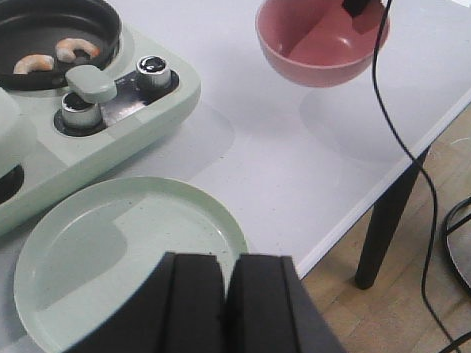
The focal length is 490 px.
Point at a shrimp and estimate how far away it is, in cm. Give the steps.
Location: (64, 49)
Edge pixels: (55, 50), (99, 50)
Span in the image = 99 - 55 = 44 px
Real span ~ 4.4 cm
Depth = focal length * real span / span in the image = 490 * 4.4 / 44 = 49.0 cm
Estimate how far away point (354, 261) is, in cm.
134.8
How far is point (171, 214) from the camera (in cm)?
44.9
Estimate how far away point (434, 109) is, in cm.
58.2
